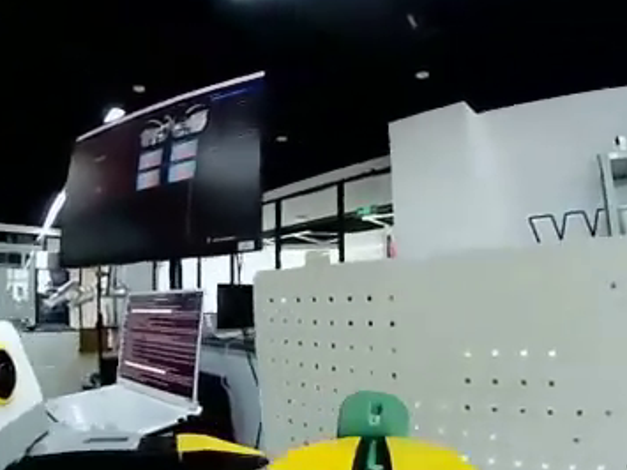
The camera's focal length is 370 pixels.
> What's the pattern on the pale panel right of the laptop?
It has rows of small round holes in a grid.
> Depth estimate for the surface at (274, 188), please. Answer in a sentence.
Measured from the camera, the surface at (274, 188) is 502.8 cm away.
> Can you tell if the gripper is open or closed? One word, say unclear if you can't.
Unclear
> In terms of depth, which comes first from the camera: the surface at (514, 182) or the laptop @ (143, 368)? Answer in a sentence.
Of the two, the surface at (514, 182) and the laptop @ (143, 368), the one nearest the camera is the laptop @ (143, 368).
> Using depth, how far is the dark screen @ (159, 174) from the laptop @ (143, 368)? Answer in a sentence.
The Euclidean distance from the dark screen @ (159, 174) to the laptop @ (143, 368) measures 43.8 cm.
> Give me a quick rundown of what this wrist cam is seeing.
Indoor workspace with a dark ceiling, a big display up on the left and an open laptop below it. A pale panel with rows of holes fills much of the right side. Yellow parts and a rounded green piece show at the bottom edge.
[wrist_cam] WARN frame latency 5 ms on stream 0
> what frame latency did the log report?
5 ms
